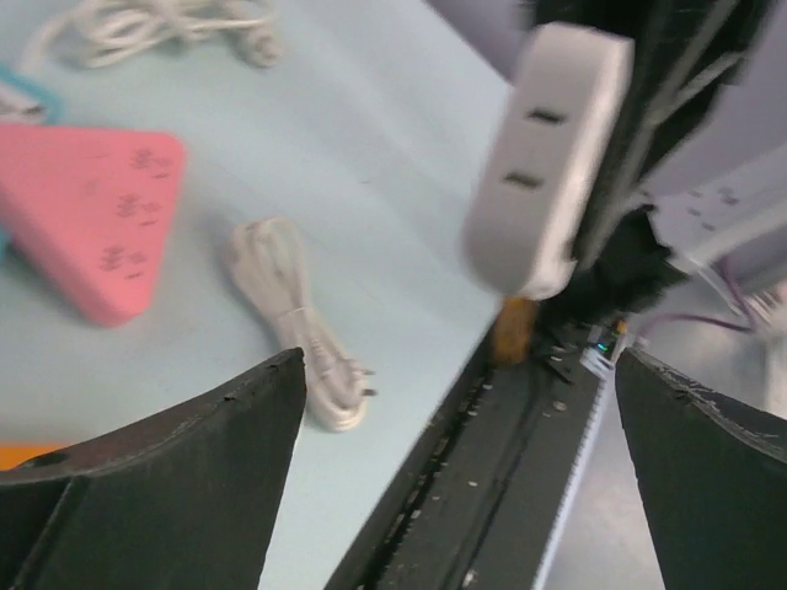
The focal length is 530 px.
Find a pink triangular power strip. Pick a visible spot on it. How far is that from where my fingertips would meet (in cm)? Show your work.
Where the fingertips would meet: pixel (459, 363), depth: about 14.9 cm
Pink triangular power strip: pixel (75, 187), depth: about 33.0 cm
Ahead = object depth - fingertip depth = 33.0 - 14.9 = 18.1 cm
Right of the fingertips: about -24.4 cm
Down from the fingertips: about -8.7 cm
Total distance = sqrt(ahead^2 + right^2 + down^2) = sqrt(18.1^2 + (-24.4)^2 + (-8.7)^2) = 31.6 cm
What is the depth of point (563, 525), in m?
0.470
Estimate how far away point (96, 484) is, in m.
0.064
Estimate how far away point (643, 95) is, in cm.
12.6
